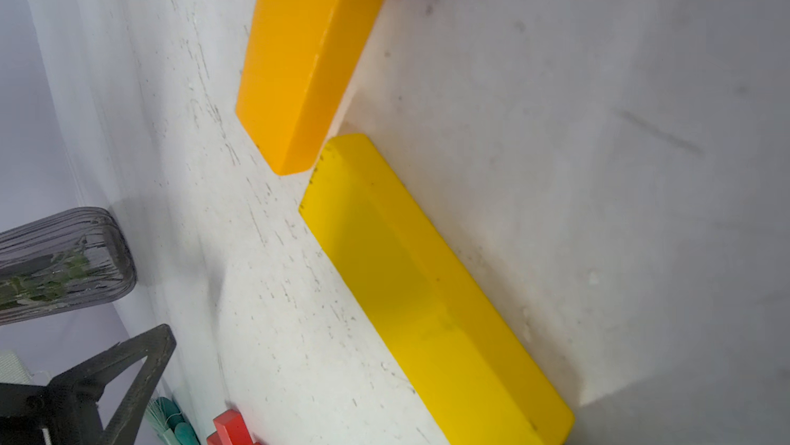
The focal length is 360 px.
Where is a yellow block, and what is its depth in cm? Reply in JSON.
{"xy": [505, 419], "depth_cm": 8.4}
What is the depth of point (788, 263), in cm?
5.5
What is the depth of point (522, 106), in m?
0.073
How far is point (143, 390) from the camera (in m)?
0.181
